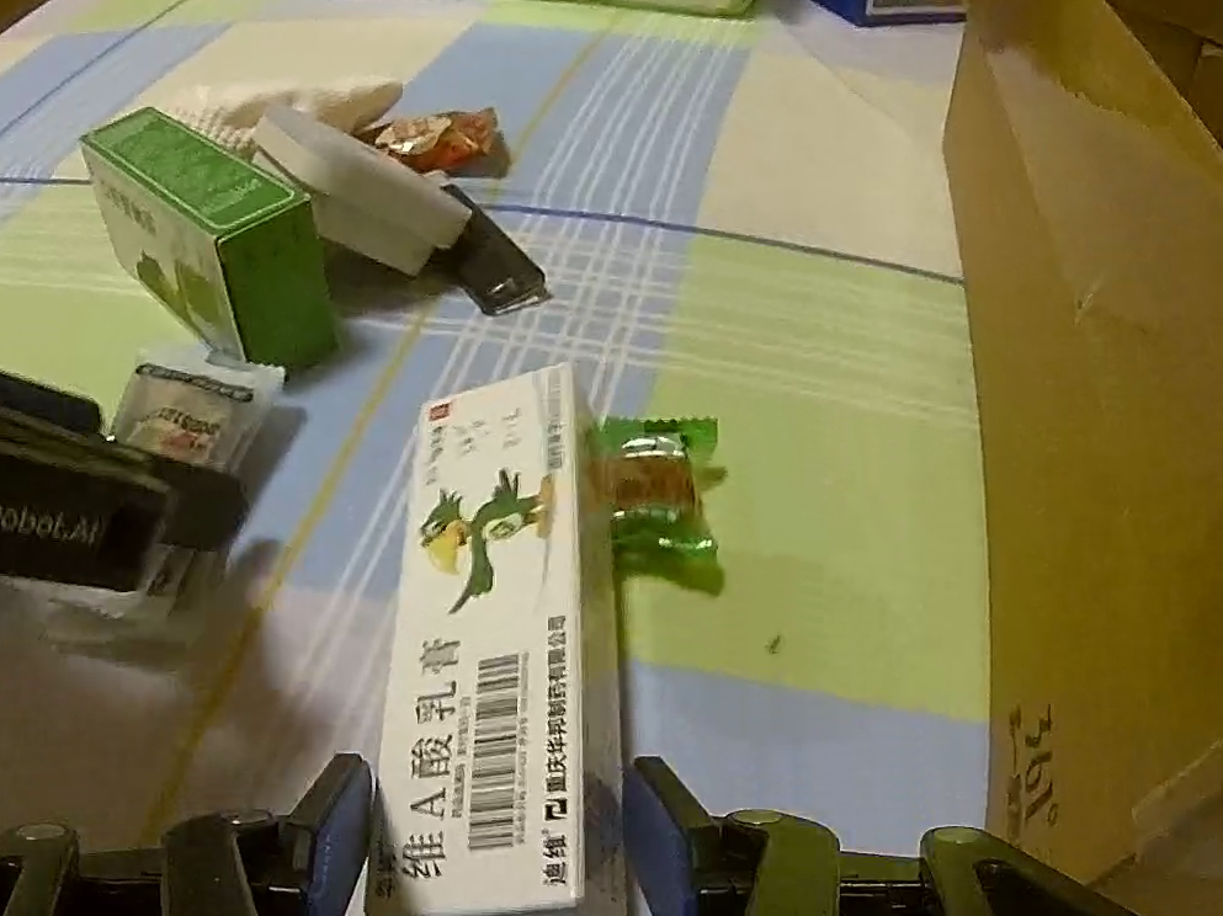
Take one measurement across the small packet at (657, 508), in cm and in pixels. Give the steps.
True size ≈ 3.7 cm
Endpoints: (657, 419), (657, 570)
Apparent size = 570 - 419 = 151 px
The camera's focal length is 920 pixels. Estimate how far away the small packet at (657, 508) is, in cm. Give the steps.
Depth = focal length * true size / apparent size = 920 * 3.7 / 151 = 22.5 cm
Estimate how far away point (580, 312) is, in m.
0.279
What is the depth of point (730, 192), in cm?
31.8
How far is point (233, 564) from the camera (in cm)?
22.5
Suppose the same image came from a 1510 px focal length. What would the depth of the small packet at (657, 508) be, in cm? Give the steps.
Depth = focal length * true size / apparent size = 1510 * 3.7 / 151 = 37.0 cm
